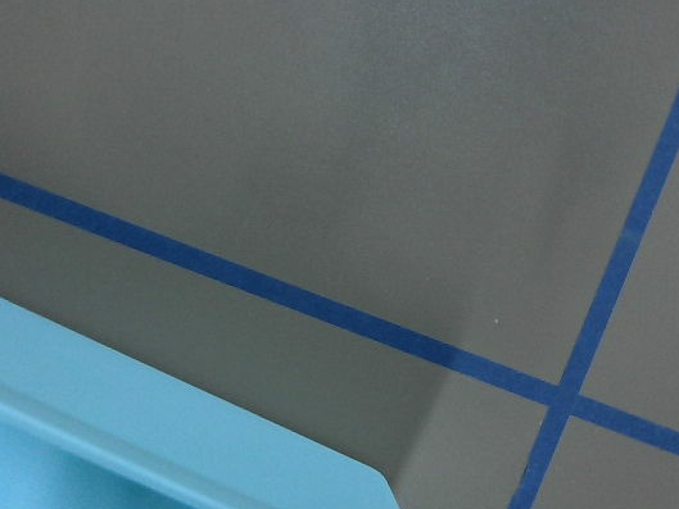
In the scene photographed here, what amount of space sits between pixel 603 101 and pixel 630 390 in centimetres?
12.7

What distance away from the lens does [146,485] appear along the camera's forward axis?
6.12 inches

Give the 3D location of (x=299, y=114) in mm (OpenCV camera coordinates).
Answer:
(-17, -60, 252)

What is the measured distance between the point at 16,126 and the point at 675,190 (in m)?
0.284

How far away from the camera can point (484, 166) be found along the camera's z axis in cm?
25.3

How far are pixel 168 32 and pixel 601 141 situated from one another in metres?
0.190

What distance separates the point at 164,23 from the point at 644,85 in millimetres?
206

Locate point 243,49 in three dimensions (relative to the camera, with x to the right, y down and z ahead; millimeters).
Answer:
(-41, -87, 251)

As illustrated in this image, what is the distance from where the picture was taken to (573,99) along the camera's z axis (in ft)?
0.827

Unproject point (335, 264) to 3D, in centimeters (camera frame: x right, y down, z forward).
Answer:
(-0.2, 0.4, 25.6)

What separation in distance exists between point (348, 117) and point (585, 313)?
13.4 centimetres

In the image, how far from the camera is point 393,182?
0.833 feet

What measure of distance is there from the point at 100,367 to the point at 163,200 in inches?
2.89

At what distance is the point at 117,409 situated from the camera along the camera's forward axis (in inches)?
7.50

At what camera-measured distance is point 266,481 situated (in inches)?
7.39

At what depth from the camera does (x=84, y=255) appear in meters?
0.255

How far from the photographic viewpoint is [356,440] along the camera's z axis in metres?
0.259

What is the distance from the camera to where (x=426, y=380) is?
0.258 metres
